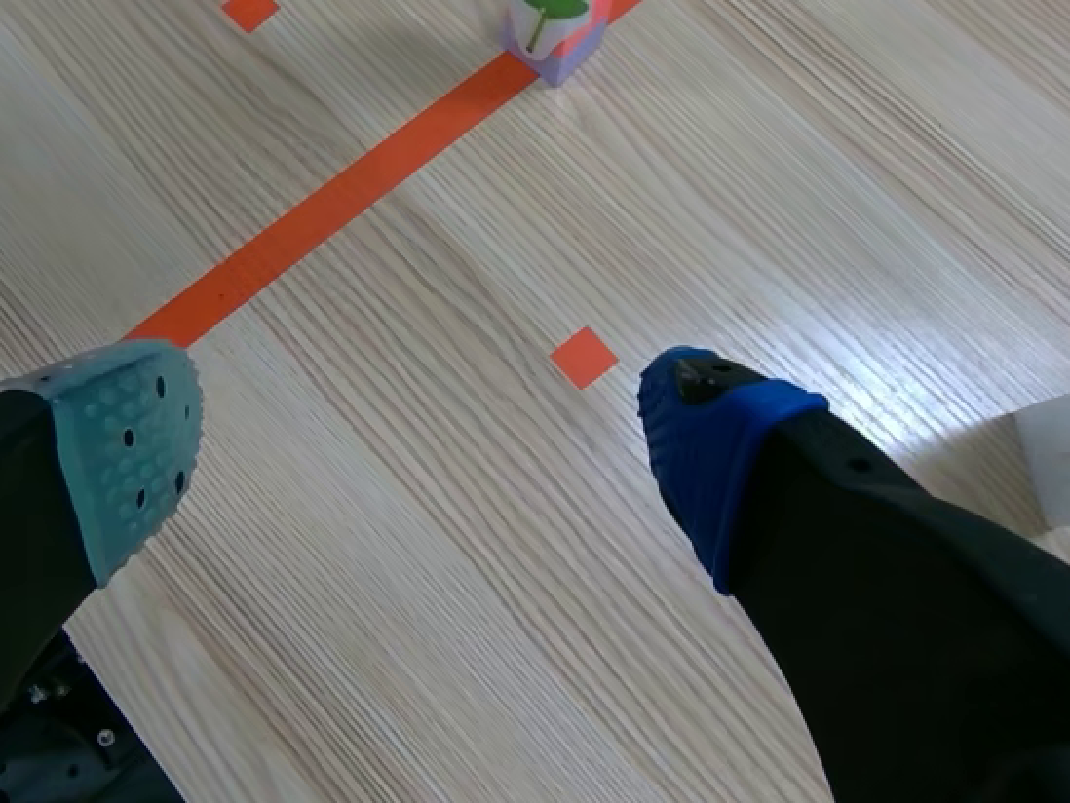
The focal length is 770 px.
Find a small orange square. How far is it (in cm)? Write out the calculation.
Location: (581, 357)
Endpoints: (568, 339), (599, 376)
Apparent span = √((599 − 568)² + (376 − 339)²) = 48 px
Physical span ≈ 1.9 cm
Depth = focal length × physical span / apparent span = 770 × 1.9 / 48 = 30.5 cm
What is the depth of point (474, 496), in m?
0.289
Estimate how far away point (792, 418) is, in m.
0.094
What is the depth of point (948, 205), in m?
0.327
